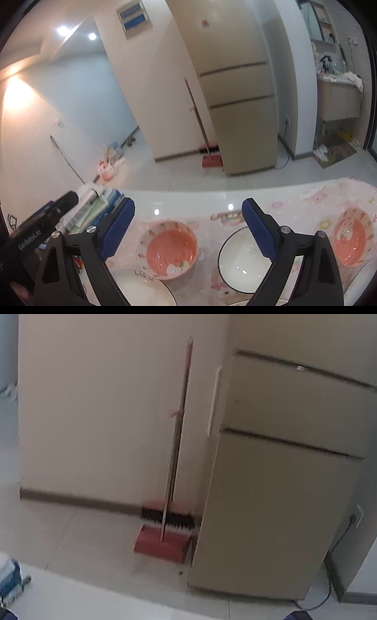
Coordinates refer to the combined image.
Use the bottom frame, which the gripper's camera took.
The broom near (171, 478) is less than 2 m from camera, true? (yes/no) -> yes
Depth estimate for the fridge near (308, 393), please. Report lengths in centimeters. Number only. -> 101.3
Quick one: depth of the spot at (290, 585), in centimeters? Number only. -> 133.4
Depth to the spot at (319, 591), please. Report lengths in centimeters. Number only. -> 149.6
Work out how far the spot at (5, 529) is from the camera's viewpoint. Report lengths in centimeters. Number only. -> 149.9
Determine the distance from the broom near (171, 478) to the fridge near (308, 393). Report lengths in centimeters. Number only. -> 63.2
